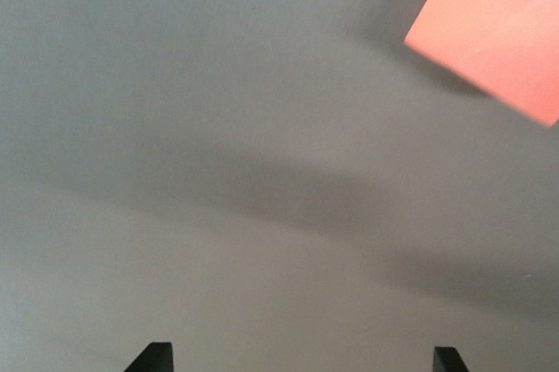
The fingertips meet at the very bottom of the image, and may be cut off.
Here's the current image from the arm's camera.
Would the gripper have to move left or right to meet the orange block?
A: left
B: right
B
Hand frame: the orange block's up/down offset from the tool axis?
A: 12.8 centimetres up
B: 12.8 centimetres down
A
